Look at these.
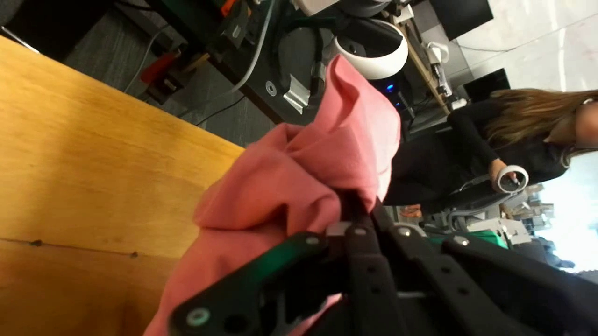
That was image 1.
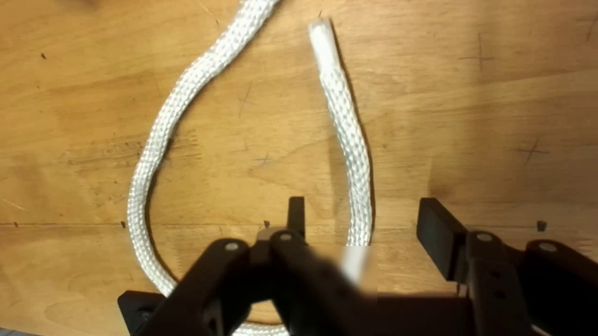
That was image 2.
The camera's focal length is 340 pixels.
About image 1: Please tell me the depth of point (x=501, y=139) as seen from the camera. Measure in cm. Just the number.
131.2
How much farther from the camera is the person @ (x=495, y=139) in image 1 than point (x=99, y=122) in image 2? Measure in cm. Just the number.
105.7
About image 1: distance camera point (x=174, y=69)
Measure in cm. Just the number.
35.2
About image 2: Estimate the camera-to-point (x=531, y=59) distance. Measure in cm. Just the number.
15.6
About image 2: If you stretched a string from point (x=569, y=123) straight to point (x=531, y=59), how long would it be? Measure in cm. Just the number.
3.5
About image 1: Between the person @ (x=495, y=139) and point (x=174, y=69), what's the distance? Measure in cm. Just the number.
131.2
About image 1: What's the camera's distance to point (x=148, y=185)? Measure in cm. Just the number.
31.1
